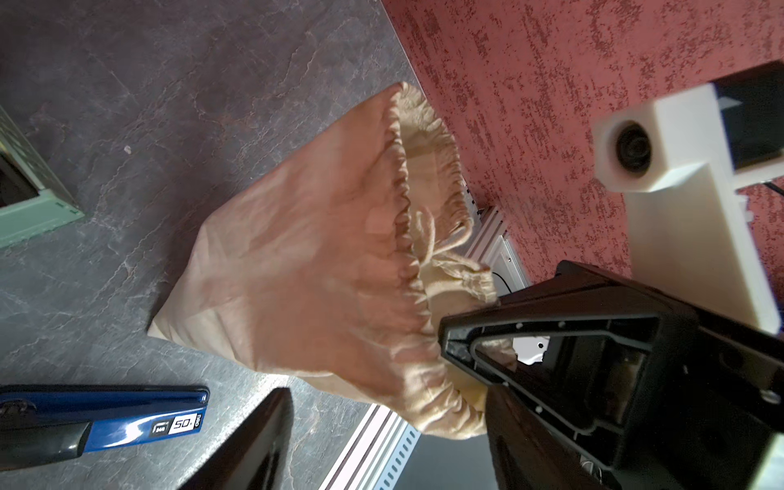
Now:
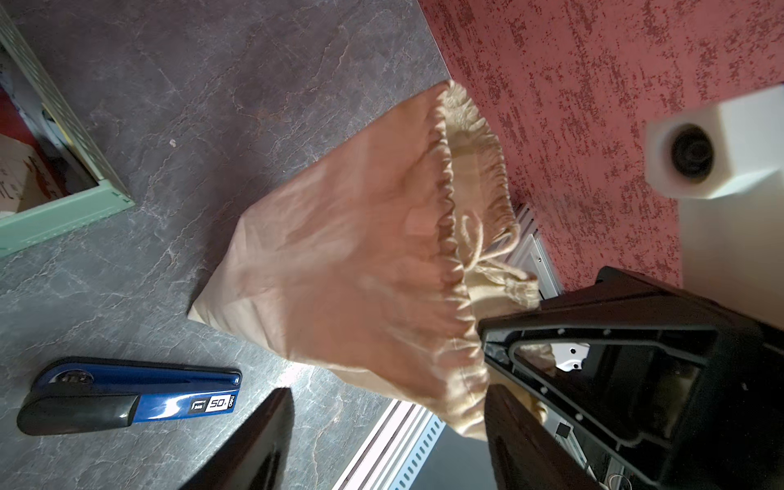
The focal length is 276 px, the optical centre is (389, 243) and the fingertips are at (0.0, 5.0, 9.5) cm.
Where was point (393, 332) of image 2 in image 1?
[355, 332]
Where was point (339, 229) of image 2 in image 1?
[302, 231]
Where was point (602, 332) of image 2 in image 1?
[557, 324]
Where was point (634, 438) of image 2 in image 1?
[589, 426]
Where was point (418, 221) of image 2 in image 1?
[377, 220]
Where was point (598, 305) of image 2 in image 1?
[554, 298]
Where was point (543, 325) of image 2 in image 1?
[502, 320]
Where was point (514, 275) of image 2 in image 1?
[469, 267]
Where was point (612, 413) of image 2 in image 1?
[569, 403]
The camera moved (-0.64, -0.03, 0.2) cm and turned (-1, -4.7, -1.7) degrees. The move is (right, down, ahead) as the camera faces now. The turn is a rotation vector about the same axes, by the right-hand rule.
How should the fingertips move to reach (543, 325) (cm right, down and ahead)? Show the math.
Same point in image 1: (502, 320)
Lens distortion: small
With the camera's turn undone = (502, 320) rotated by (1, 4.7, 1.7) degrees = (526, 321)
Parallax in x = 526 - 543 = -17 px
Pixels from centre = 526 - 389 = 137 px
Depth = (focal length * move right - pixels from centre * move ahead) / parallax = (276 * (-0.64) - 137 * 0.2) / (-17) = (-176.64 - 27.4) / (-17) = -204.04 / (-17) = 12.0 cm
Right of the camera: about 6.7 cm
Down from the camera: about 3.4 cm
From the fingertips = (right, down, depth) - fingertips = (6.7, 3.4, 12.0) - (0.0, 5.0, 9.5) = (6.7, -1.6, 2.5) cm
Would the fingertips close on that exact spot? no
